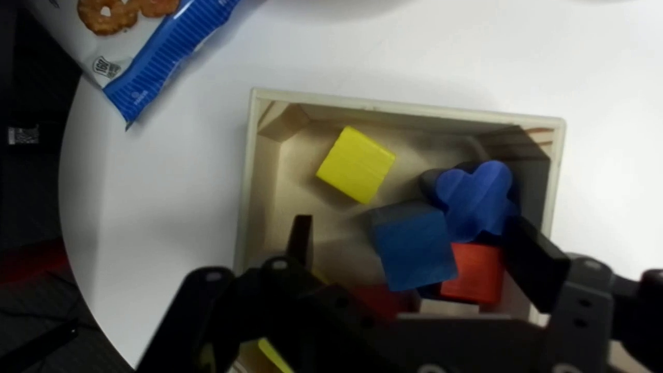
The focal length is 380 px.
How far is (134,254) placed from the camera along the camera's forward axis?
22.7cm

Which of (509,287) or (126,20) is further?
(126,20)

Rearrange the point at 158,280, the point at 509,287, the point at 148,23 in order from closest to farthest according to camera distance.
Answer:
the point at 509,287
the point at 148,23
the point at 158,280

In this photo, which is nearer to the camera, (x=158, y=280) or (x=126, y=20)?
(x=126, y=20)

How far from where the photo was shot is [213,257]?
22.6 centimetres

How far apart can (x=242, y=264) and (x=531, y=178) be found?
0.443ft

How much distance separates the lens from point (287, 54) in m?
0.218

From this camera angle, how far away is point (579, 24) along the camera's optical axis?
0.212 meters

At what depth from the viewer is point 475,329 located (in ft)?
0.302

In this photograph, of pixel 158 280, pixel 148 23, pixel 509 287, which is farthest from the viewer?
pixel 158 280

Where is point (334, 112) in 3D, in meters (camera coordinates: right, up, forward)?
(0.000, 0.034, 0.172)

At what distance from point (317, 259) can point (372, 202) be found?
1.82 inches

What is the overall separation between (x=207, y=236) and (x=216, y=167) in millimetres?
41

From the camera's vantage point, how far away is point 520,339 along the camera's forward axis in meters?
0.088

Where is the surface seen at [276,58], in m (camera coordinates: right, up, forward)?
(-0.033, 0.075, 0.218)

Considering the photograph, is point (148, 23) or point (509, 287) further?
point (148, 23)

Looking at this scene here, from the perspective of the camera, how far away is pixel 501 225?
0.578 ft

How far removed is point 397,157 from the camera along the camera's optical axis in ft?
0.710

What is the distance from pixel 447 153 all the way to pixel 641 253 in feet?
0.412

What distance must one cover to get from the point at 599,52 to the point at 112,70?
0.269 metres

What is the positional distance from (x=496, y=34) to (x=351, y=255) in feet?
0.492

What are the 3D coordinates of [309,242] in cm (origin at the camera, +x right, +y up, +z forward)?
(-0.9, -2.0, 13.8)

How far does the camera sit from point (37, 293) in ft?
3.309
